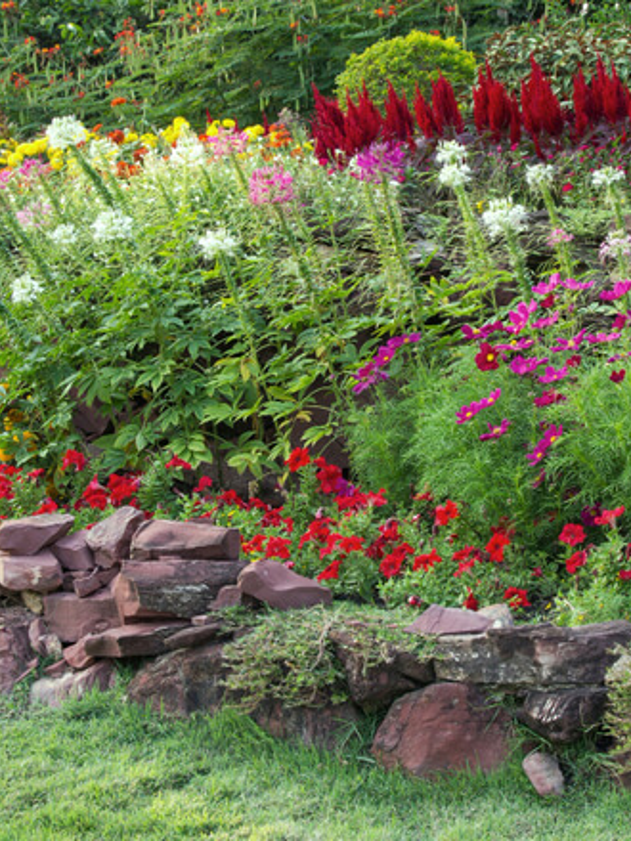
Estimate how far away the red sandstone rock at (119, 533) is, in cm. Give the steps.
Edges: (91, 552), (145, 517)
True size ≈ 24.0 cm
Size in pixels = √((145 − 91)² + (552 − 517)²) = 64 px
Focal length ≈ 1170 px
Depth = focal length × true size ÷ size in pixels = 1170 × 24.0 ÷ 64 = 438.8 cm
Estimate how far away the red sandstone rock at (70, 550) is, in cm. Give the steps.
Edges: (75, 531), (88, 572)
True size ≈ 16.2 cm
Size in pixels = √((88 − 75)² + (572 − 531)²) = 43 px
Depth = focal length × true size ÷ size in pixels = 1170 × 16.2 ÷ 43 = 440.8 cm
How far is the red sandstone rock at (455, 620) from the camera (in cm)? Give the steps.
Edges: (406, 627), (492, 626)
True size ≈ 26.5 cm
Size in pixels = √((492 − 406)² + (627 − 626)²) = 86 px
Depth = focal length × true size ÷ size in pixels = 1170 × 26.5 ÷ 86 = 360.5 cm
